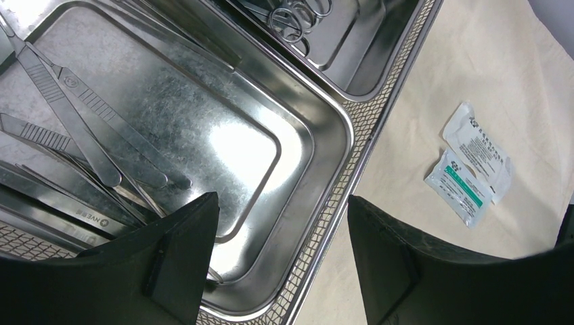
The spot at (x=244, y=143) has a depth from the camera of 22.5 cm.
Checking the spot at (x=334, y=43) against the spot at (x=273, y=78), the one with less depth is the spot at (x=273, y=78).
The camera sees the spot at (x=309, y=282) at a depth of 17.8 cm.
